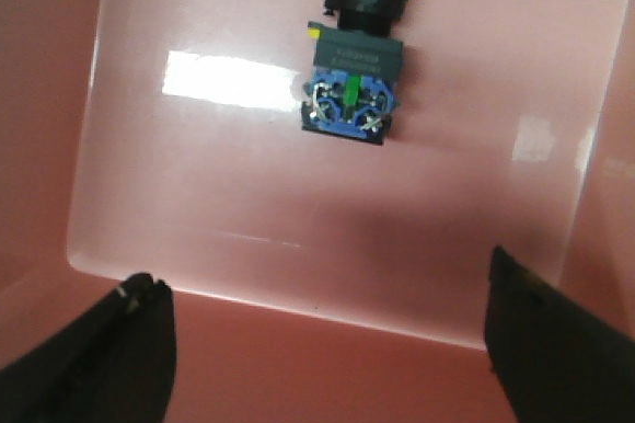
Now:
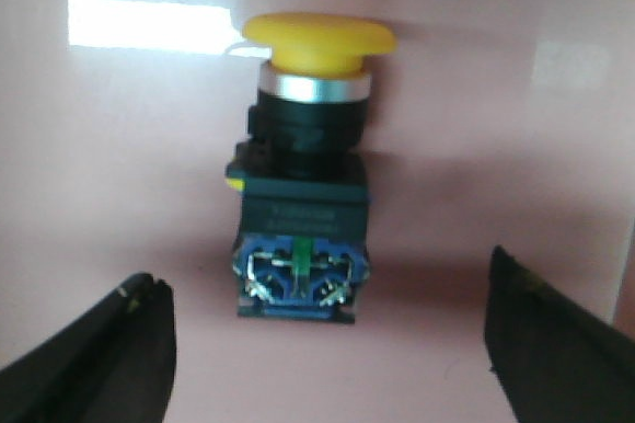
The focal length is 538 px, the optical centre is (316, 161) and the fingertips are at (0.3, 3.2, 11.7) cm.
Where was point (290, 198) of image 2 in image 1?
[349, 45]
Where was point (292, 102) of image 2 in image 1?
out of view
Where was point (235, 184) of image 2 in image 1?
[313, 33]
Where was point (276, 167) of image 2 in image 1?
[342, 26]
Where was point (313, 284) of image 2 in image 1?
[357, 112]
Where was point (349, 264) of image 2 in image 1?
[384, 100]
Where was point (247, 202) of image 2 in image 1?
[320, 44]
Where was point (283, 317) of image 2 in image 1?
[332, 133]
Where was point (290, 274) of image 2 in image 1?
[342, 103]
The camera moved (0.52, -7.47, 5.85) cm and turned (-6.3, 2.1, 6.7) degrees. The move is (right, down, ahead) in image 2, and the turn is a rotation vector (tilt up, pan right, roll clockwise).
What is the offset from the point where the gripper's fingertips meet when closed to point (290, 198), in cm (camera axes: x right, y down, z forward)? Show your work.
Same point in image 1: (349, 45)
Lens distortion: small
Corrected for the turn = (349, 45) rotated by (6.3, -2.1, -6.7) degrees = (312, -20)
Shift in y = -20 - 198 = -218 px
Pixels from centre = -20 - 161 = -181 px
Depth = (focal length · move down - pixels from centre · move ahead) / shift = (538 · (-7.47) - (-181) · 5.85) / (-218) = (-4018.86 - (-1058.85)) / (-218) = -2960.01 / (-218) = 13.6 cm
Right of the camera = (x - centre x) · depth / focal length = (290 - 316) · 13.6 / 538 = -0.7 cm
Down from the camera = (y - centre y) · depth / focal length = (198 - 161) · 13.6 / 538 = 0.9 cm
Offset = (right, down, depth) - fingertips = (-0.7, 0.9, 13.6) - (0.3, 3.2, 11.7) = (-1.0, -2.3, 1.9) cm
If I closed now, would that point be between the fingertips? no
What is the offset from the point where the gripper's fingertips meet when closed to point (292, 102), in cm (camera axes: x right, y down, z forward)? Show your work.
Same point in image 1: out of view, so can't triangulate
Estimated depth ≈ 12.7 cm
Right of the camera = (x - centre x) · depth / focal length = (292 - 316) · 12.7 / 538 = -0.6 cm
Down from the camera = (y - centre y) · depth / focal length = (102 - 161) · 12.7 / 538 = -1.4 cm
Offset = (right, down, depth) - fingertips = (-0.6, -1.4, 12.7) - (0.3, 3.2, 11.7) = (-0.9, -4.6, 1.0) cm
If I closed now, would that point be between the fingertips? no
